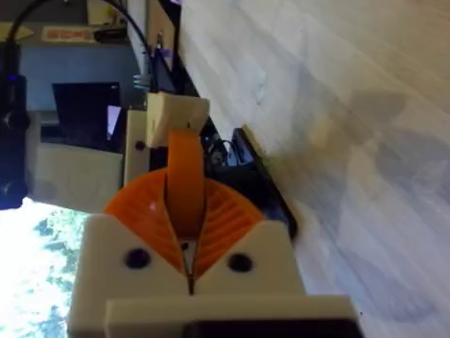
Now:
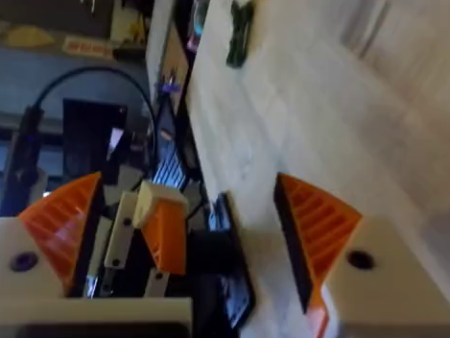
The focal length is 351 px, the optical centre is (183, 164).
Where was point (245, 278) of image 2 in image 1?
[281, 206]
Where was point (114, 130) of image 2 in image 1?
[110, 108]
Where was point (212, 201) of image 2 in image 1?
[227, 140]
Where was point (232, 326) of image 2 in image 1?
hidden
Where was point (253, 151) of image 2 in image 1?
[267, 70]
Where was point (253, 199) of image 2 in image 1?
[275, 121]
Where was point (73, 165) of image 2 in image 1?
hidden
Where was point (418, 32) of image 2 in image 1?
out of view
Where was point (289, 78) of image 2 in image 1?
out of view
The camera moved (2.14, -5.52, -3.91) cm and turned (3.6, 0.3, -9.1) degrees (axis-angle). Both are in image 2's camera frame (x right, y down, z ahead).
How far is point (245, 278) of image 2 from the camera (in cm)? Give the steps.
In image 1: (281, 206)
Lens distortion: small
Without the rotation = (281, 206) rotated by (-3.6, -0.3, 9.1) degrees = (270, 243)
Disparity in y = 243 - 278 = -35 px
Pixels from centre = 243 - 164 = 79 px
Depth = (focal length × move down - pixels from centre × move ahead) / disparity = (351 × (-5.52) - 79 × (-3.91)) / (-35) = (-1937.52 - (-308.89)) / (-35) = -1628.63 / (-35) = 46.5 cm
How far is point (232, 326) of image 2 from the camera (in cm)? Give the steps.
In image 1: hidden, so can't triangulate
Depth by eye ≈ 48.1 cm
